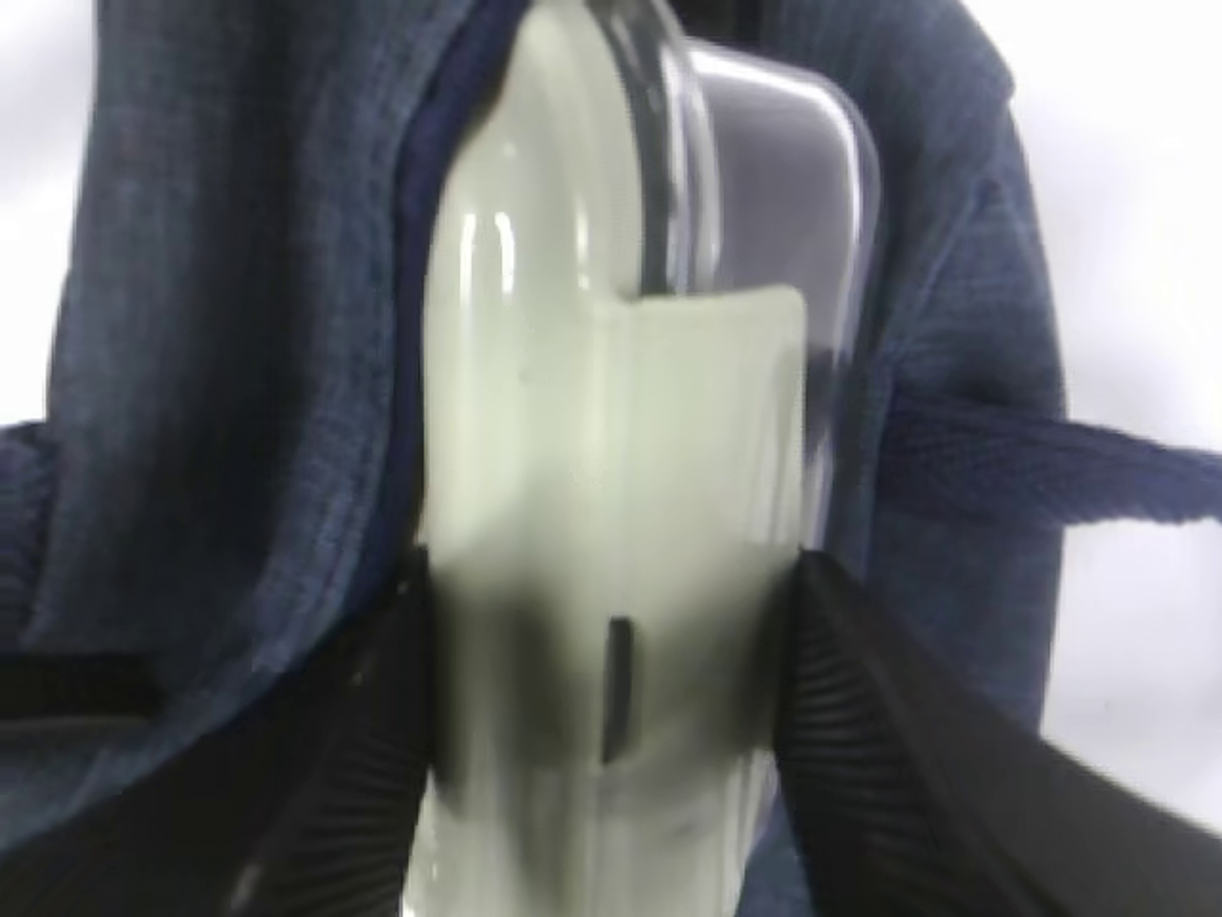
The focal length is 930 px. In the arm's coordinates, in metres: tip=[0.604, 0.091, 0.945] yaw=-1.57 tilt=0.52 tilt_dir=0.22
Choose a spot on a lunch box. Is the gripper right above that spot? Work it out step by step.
Lunch box: at (613, 497)
Spot straight below the gripper: (606, 620)
Offset right in the picture ≈ 0.004 m
Offset up in the picture ≈ 0.016 m
Picture right, in the arm's axes = (cos(yaw), sin(yaw)) = (cos(-1.57), sin(-1.57)) = (0.001, -1.000)
Picture up, in the arm's axes = (-sin(yaw), cos(yaw)) = (1.000, 0.001)
Move = offset right · picture right + offset up · picture up = 0.004 · (0.001, -1.000) + 0.016 · (1.000, 0.001) = (0.016, -0.004) m
Target = tip + move = (0.604, 0.091) + (0.016, -0.004) = (0.620, 0.087) m
Distance to move = √(0.016² + (-0.004)²) = 0.016 m
Lined up (within 0.02 m)? 0.016 < 0.02, so yes
